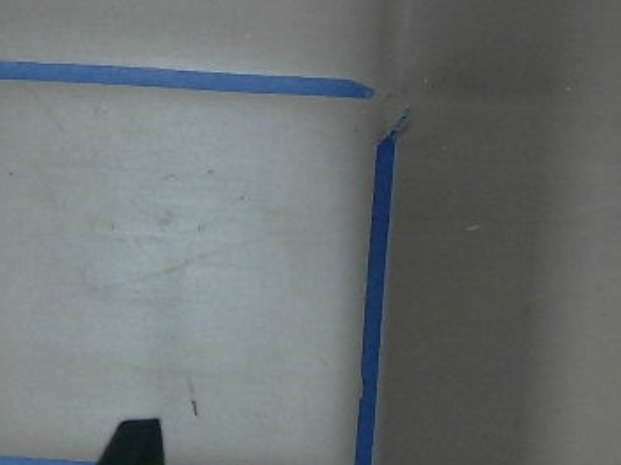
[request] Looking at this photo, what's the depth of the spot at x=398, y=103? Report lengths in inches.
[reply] 17.4 in
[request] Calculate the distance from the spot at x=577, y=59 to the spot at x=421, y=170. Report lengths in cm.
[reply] 10.2 cm
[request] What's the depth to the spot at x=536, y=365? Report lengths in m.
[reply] 0.482 m
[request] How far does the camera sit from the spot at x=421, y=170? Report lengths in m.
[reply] 0.452 m
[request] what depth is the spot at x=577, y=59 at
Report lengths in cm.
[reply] 42.9 cm
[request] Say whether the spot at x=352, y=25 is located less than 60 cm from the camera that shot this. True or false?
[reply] True
